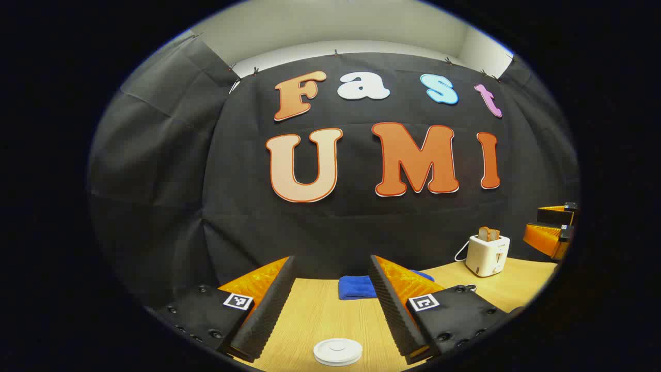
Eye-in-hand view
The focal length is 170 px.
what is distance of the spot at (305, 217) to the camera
about 64.5 cm

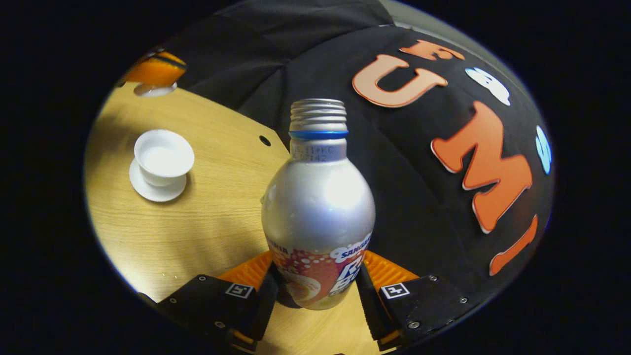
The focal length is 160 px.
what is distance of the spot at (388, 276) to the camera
about 8.6 cm

